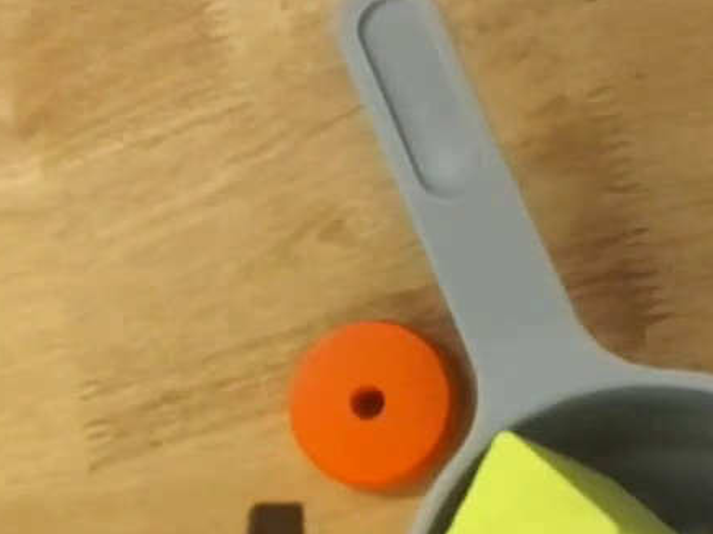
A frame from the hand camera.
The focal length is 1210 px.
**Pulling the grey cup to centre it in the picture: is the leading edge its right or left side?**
left

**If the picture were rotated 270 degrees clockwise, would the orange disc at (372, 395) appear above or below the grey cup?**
below

